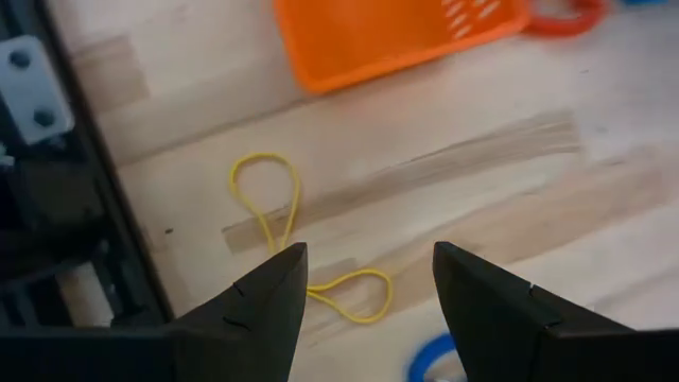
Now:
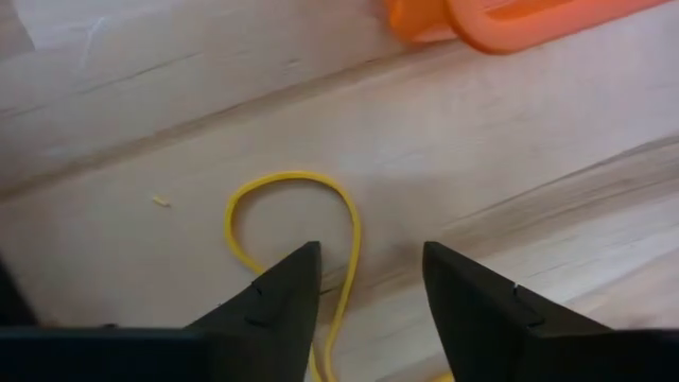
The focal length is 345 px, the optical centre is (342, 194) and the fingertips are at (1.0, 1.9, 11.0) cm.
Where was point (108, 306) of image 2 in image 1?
[173, 218]
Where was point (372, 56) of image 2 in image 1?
[296, 98]
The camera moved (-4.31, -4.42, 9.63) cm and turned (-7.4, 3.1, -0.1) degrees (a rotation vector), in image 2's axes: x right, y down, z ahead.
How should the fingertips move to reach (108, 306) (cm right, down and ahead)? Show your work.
Match in image 1: (173, 218)
Lens distortion: small
Without the rotation = (173, 218) rotated by (7.4, -3.1, 0.1) degrees = (149, 173)
Shift in y = 173 - 306 = -133 px
Pixels from centre = 173 - 194 = -21 px
Depth = (focal length · move down - pixels from centre · move ahead) / shift = (345 · (-4.42) - (-21) · 9.63) / (-133) = (-1524.9 - (-202.23)) / (-133) = -1322.67 / (-133) = 9.9 cm
Right of the camera = (x - centre x) · depth / focal length = (108 - 342) · 9.9 / 345 = -6.7 cm
Down from the camera = (y - centre y) · depth / focal length = (306 - 194) · 9.9 / 345 = 3.2 cm
Offset = (right, down, depth) - fingertips = (-6.7, 3.2, 9.9) - (1.0, 1.9, 11.0) = (-7.7, 1.3, -1.1) cm
Between the fingers? no
